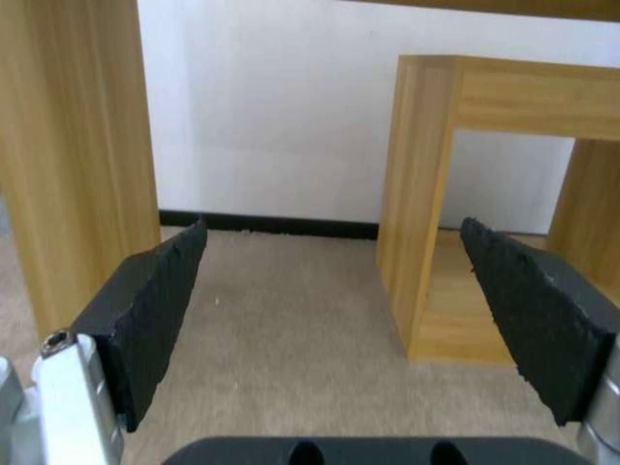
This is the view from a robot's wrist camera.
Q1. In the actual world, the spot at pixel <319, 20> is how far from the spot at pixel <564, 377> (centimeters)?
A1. Around 99.7 cm

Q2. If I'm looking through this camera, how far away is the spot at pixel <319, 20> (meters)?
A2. Around 0.937 m

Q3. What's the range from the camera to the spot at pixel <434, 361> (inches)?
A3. Around 27.2 in

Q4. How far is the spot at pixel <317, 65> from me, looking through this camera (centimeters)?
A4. Around 97.4 cm

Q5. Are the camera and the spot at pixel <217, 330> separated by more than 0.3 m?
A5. Yes

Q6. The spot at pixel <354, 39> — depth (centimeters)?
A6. Around 95.3 cm

